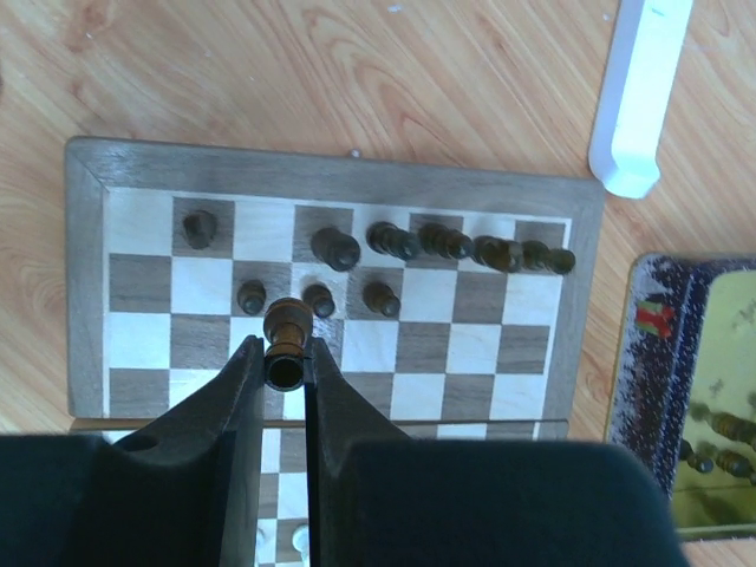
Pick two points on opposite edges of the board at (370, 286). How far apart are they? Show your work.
True size ~ 28.4 cm
Endpoints: (68, 277), (587, 293)
Size in the image = sqrt((587 - 68)**2 + (293 - 277)**2) = 519 px
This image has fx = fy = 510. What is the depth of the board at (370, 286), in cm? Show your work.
Depth = focal length * true size / size in the image = 510 * 28.4 / 519 = 27.9 cm
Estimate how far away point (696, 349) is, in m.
0.278
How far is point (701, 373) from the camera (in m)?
0.340
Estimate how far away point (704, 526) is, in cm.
32.8
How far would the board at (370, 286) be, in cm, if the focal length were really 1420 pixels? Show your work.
Depth = focal length * true size / size in the image = 1420 * 28.4 / 519 = 77.7 cm
